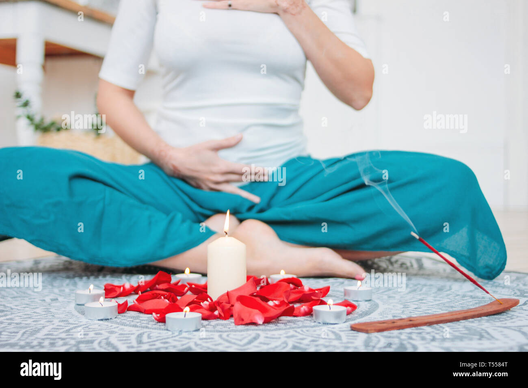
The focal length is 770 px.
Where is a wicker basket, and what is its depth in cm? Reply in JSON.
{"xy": [91, 145], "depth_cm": 216.8}
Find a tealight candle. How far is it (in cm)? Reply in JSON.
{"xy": [329, 313], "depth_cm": 83.7}
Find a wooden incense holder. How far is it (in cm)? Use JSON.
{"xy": [436, 317], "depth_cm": 83.8}
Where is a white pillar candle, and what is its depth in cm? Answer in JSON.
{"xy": [225, 264], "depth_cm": 89.2}
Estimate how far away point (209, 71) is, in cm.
121.2
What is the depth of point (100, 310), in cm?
85.7
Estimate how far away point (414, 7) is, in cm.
278.4
